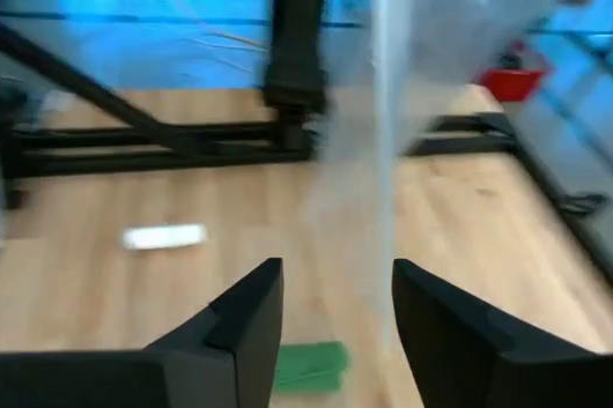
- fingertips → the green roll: 27.0 centimeters
